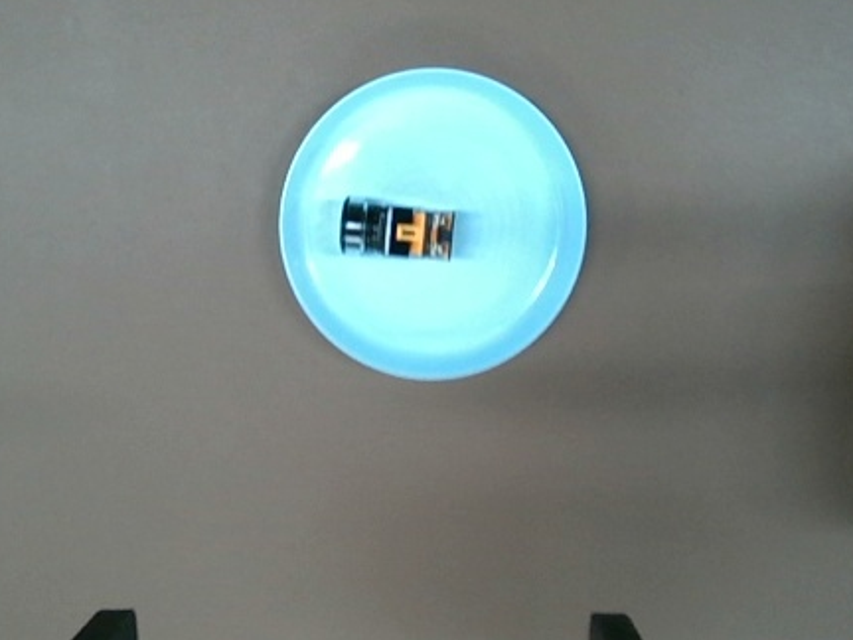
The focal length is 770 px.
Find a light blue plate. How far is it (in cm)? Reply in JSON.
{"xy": [429, 139], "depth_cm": 45.9}
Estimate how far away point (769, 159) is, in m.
0.471
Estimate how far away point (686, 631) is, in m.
0.550
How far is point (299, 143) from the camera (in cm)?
46.9
